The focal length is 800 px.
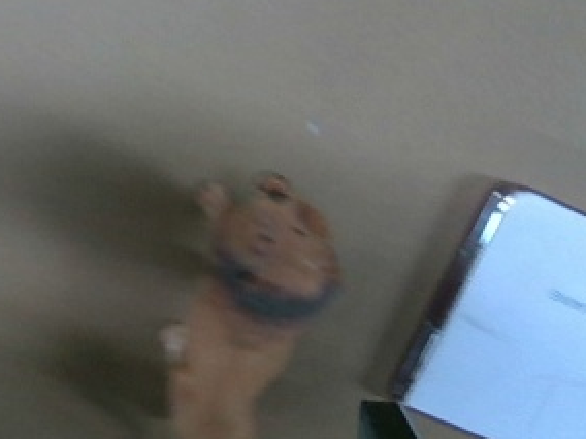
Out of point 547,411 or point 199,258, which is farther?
point 547,411

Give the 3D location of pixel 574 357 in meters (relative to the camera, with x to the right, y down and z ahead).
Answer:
(0.094, 0.045, 0.295)

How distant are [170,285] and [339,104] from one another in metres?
0.083

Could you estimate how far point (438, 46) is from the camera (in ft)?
0.887

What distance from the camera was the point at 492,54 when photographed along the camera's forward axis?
0.904 feet

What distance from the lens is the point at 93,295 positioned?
26.8 centimetres

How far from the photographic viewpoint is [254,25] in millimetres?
255

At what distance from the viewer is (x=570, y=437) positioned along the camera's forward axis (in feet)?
0.996

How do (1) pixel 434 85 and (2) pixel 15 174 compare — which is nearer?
(2) pixel 15 174

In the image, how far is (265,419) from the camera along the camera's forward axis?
29.4 centimetres

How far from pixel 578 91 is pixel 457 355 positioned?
0.099 meters

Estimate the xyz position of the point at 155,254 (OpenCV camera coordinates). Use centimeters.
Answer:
(-4.6, 1.1, 26.8)

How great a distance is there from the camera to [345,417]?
30.1cm

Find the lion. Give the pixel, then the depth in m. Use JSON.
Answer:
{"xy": [242, 336], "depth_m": 0.223}

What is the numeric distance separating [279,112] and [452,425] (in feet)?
0.417

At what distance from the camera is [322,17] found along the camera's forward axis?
25.9 centimetres

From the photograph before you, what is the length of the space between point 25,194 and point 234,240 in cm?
8.6

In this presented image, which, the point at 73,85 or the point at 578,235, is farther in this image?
the point at 578,235
